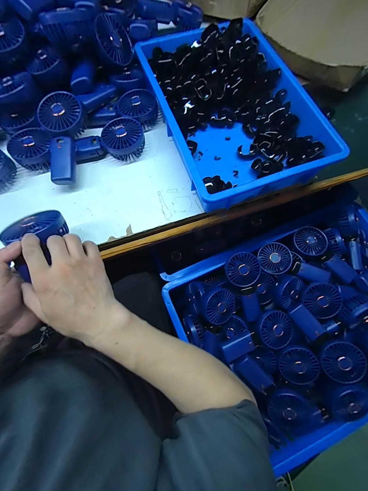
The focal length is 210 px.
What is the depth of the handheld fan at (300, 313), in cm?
51.9
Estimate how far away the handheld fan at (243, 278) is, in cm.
54.5
